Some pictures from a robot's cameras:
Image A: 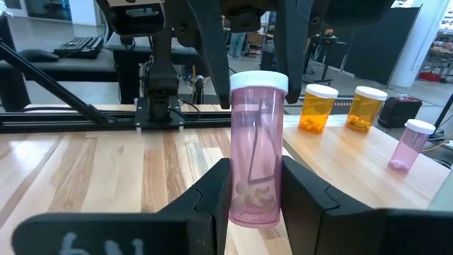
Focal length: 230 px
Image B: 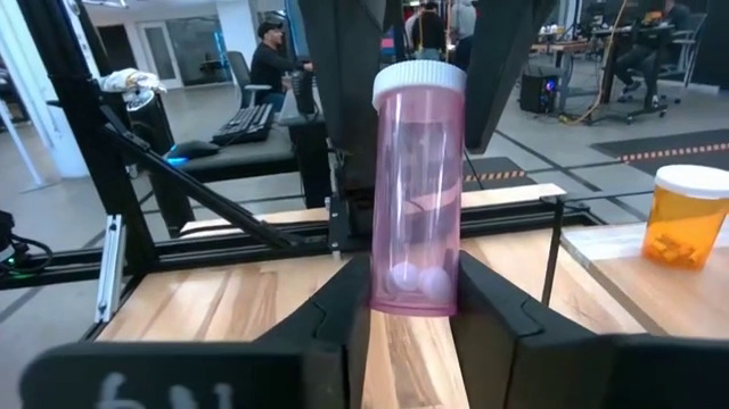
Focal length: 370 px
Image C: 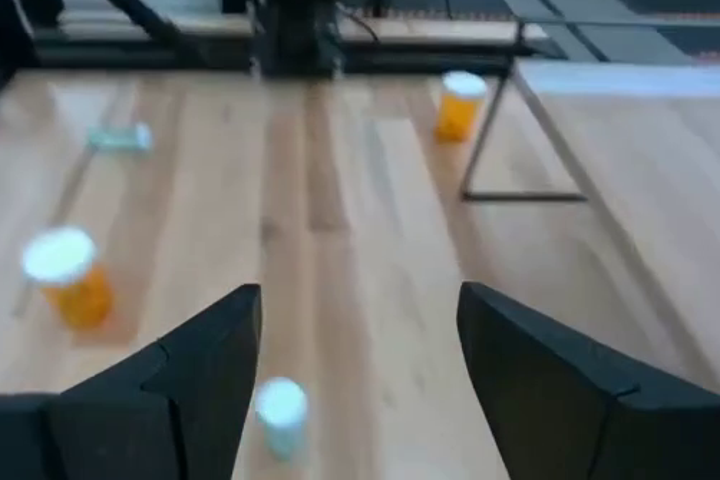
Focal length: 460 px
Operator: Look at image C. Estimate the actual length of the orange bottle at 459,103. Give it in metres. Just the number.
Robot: 0.076
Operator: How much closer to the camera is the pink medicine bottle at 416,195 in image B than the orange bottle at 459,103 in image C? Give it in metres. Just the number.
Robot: 0.405
